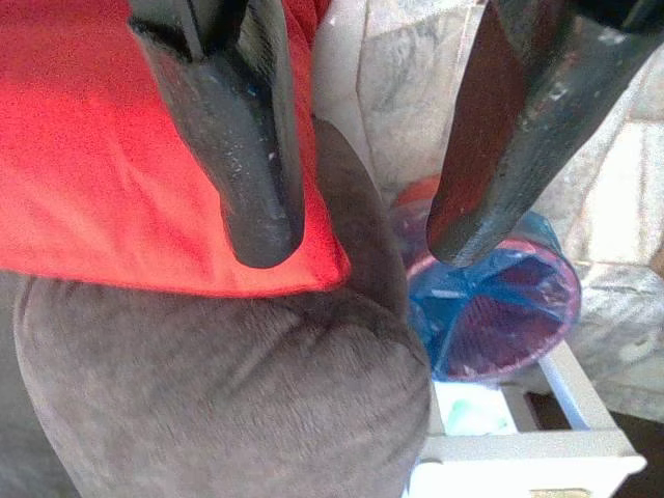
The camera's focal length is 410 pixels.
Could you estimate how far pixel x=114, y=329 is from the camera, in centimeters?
20.1 centimeters
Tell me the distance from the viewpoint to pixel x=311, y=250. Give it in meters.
0.173 meters
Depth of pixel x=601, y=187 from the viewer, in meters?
0.733 meters
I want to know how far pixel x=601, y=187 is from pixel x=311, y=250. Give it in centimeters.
75.6 centimeters
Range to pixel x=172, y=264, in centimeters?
18.1 centimeters
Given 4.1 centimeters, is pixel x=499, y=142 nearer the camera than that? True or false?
false
